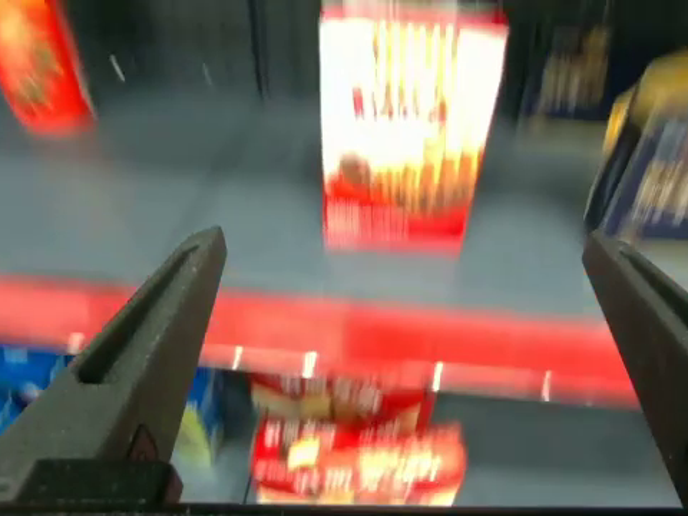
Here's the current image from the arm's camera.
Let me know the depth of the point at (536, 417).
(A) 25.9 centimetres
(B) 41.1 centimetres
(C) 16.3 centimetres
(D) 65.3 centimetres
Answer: (D) 65.3 centimetres
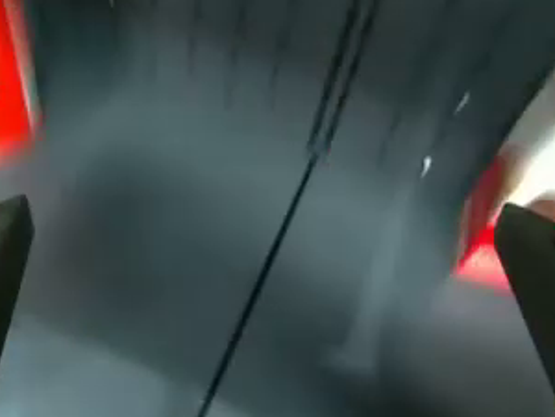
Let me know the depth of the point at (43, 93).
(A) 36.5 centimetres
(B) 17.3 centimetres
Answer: (A) 36.5 centimetres
